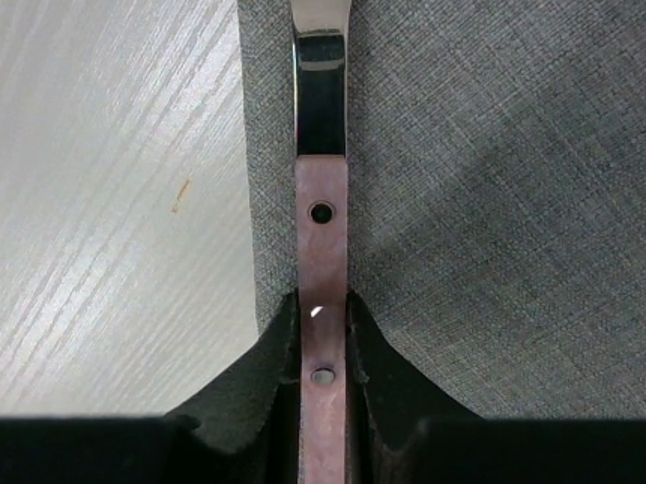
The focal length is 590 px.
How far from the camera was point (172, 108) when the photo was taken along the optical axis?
141 mm

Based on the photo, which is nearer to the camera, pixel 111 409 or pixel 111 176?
pixel 111 176

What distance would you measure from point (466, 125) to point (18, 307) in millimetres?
147

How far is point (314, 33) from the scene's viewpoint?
4.60 inches

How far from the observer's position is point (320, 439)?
0.10 m

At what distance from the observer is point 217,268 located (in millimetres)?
159

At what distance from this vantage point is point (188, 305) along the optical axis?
167 millimetres

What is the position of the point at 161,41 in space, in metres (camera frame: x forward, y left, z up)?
(0.134, 0.038, 0.047)

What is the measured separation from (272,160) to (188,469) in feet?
0.36

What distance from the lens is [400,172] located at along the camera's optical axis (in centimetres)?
13.2

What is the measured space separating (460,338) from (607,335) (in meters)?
0.03

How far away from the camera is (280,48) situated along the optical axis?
0.413 feet

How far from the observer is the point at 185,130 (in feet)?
0.47

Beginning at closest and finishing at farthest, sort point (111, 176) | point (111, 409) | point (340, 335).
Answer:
point (340, 335)
point (111, 176)
point (111, 409)

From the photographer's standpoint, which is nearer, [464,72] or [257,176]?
[464,72]

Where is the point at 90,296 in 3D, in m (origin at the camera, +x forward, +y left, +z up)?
(0.175, 0.069, -0.016)

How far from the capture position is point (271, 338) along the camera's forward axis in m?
0.10

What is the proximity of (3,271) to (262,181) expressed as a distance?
0.307ft

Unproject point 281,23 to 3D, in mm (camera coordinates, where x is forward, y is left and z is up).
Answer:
(123, 9, 47)

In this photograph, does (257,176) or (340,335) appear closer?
(340,335)

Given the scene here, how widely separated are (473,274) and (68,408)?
0.472ft

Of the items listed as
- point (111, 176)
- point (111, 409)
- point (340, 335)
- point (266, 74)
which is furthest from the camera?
point (111, 409)

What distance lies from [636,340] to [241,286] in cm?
9.9
